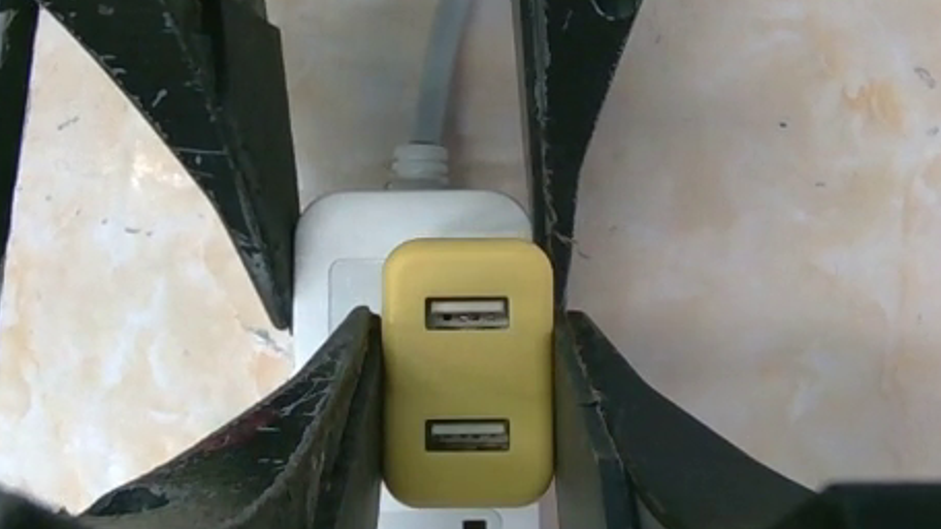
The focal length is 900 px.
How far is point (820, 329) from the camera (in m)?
0.209
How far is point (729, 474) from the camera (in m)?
0.080
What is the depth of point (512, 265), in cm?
13.2
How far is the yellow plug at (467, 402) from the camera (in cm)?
13.1
